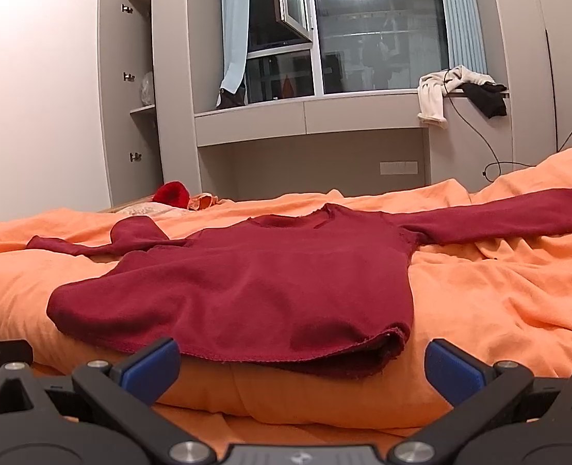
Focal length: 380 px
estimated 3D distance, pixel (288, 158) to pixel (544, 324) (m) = 2.439
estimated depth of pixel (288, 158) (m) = 2.647
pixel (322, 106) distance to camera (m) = 2.015
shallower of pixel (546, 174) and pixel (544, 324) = pixel (544, 324)
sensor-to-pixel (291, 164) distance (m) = 2.649
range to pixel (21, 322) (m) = 0.383
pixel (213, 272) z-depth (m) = 0.404
